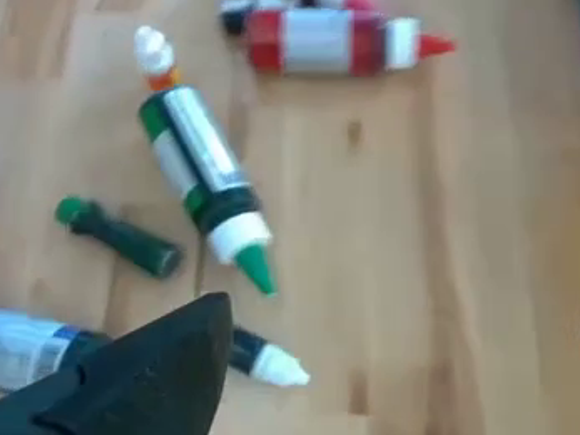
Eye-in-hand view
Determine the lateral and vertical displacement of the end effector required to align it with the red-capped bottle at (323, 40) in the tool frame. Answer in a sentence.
That's 3.7 cm to the left and 4.6 cm up.
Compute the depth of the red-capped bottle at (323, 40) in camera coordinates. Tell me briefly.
Somewhere near 29.9 cm.
